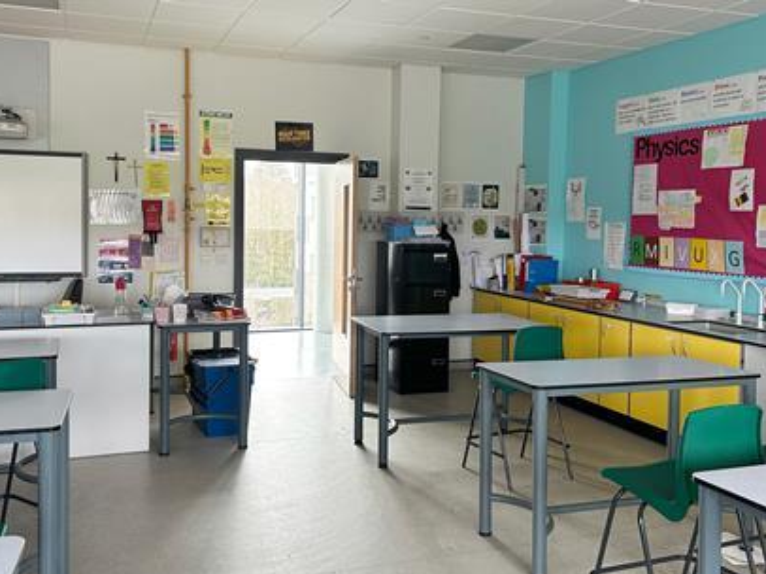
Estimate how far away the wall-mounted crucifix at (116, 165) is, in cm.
664.5
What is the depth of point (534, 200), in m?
7.602
